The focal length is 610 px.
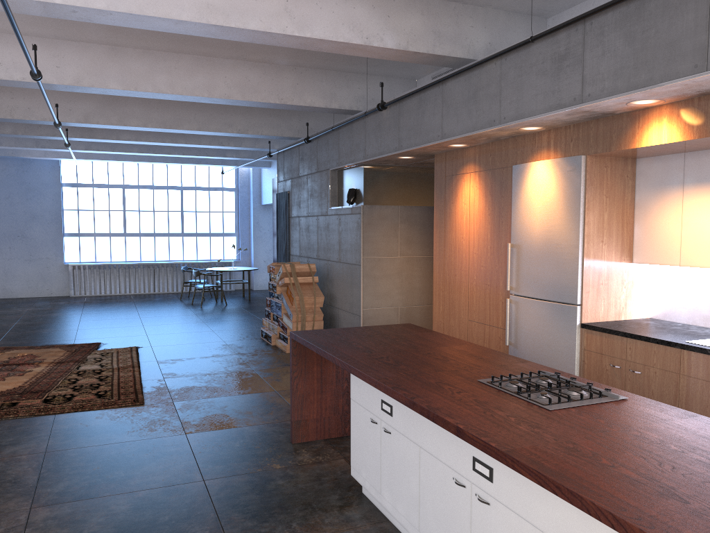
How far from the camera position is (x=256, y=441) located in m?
5.31

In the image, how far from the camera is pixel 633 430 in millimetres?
2678

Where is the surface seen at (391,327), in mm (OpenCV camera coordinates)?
(91, 419, 5444)

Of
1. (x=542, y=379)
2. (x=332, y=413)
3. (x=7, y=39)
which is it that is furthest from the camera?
(x=7, y=39)

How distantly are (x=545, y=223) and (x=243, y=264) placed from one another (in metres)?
14.0

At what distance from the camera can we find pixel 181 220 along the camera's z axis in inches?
691

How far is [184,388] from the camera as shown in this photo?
701 cm

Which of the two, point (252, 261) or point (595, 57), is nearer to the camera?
point (595, 57)

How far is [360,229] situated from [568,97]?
414 cm

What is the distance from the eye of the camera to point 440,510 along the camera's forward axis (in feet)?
10.3

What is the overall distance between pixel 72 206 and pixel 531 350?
14640mm

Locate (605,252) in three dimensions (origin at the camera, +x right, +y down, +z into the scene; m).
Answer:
(1.91, -0.23, 5.21)

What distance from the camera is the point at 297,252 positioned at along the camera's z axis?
11.0 meters

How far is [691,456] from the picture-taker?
2.38 meters

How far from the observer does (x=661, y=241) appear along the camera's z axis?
16.6ft

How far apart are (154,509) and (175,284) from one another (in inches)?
553

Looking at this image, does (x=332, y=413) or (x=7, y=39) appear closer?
(x=332, y=413)

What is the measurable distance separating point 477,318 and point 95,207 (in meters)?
13.5

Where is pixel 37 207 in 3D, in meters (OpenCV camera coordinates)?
(-8.93, -1.87, 15.97)

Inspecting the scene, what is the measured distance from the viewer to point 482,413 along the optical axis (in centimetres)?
291

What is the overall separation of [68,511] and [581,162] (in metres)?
4.56

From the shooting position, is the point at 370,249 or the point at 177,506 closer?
the point at 177,506

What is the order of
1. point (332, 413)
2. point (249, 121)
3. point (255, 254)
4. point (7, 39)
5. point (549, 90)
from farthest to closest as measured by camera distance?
point (255, 254)
point (249, 121)
point (7, 39)
point (332, 413)
point (549, 90)
